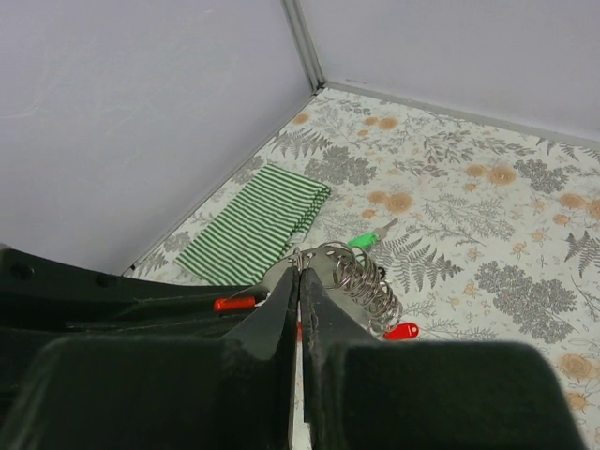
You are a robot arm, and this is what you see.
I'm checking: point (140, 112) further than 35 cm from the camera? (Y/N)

Y

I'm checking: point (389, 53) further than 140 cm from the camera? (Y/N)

N

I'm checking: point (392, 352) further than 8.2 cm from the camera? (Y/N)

N

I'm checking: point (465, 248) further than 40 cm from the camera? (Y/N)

Y

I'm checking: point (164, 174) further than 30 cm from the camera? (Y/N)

Y

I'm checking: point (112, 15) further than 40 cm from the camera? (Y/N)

Y

